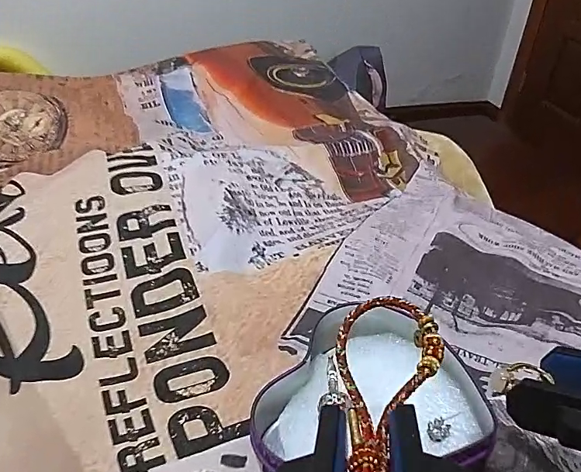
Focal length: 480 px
Query: is the camera less than 92 cm away from the spot at (482, 69)
Format: JSON
Result: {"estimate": false}
Query: What is the direct line distance between the spot at (358, 146) and the spot at (23, 470)? Give it in cm. Format: JSON
Result: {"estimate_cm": 41.9}
Query: Need depth of the spot at (70, 146) from the camera. Give it in cm. Format: JSON
Result: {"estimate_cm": 50.1}
